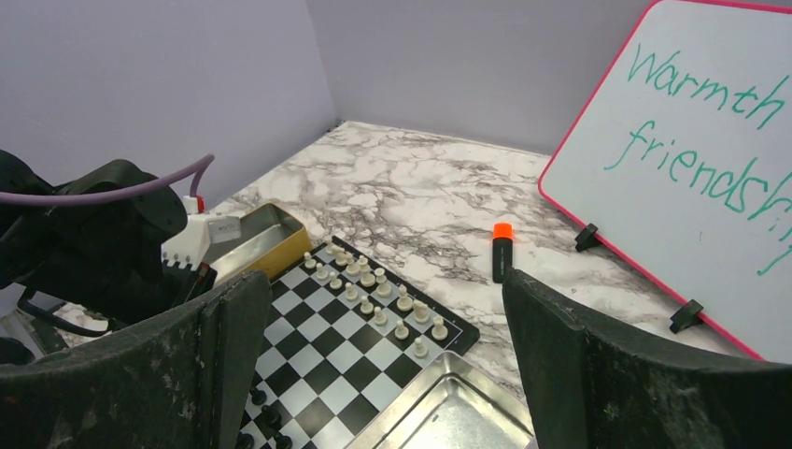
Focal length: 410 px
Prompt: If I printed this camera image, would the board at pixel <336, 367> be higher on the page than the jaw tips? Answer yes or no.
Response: No.

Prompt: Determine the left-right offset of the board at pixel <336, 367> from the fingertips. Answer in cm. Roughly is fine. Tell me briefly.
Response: It comes to 6 cm left.

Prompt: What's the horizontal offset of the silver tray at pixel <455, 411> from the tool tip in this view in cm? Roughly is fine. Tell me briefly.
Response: Looks like 6 cm right.

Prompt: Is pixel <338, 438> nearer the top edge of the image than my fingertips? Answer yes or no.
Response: No.

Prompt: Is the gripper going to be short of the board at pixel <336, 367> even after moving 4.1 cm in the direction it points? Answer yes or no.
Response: Yes

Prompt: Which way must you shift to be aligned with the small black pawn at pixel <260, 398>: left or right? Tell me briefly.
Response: For the small black pawn at pixel <260, 398>, it's left.

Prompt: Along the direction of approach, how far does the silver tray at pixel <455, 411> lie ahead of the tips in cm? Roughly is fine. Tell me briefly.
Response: 4 cm forward.

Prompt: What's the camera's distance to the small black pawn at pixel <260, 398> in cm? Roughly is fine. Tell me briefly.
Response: The depth is 43 cm.

